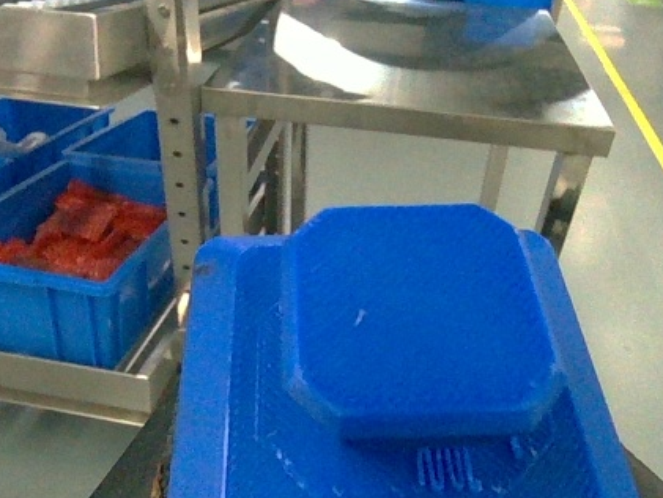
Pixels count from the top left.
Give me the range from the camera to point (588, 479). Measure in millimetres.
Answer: 65 millimetres
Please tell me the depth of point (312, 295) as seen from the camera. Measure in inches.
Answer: 2.6 inches
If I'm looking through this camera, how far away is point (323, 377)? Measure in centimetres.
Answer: 6.1 centimetres
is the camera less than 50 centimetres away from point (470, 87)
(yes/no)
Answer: no
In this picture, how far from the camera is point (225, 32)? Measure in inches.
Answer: 39.1 inches
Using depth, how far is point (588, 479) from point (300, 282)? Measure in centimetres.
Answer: 3.5 centimetres
